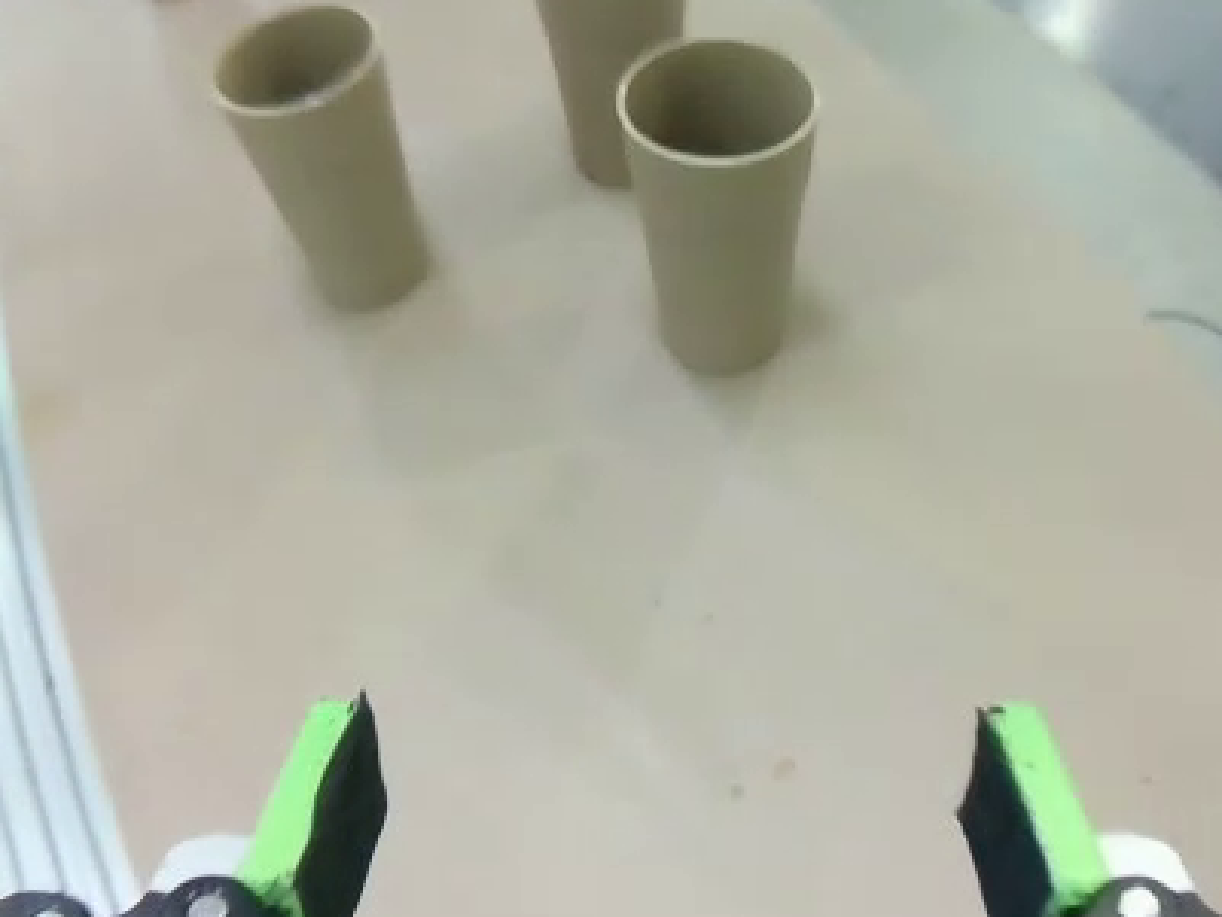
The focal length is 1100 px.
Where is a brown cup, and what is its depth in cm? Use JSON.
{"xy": [324, 132], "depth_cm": 49.7}
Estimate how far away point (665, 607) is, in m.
0.498
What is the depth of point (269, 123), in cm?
48.6
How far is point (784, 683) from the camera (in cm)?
47.0
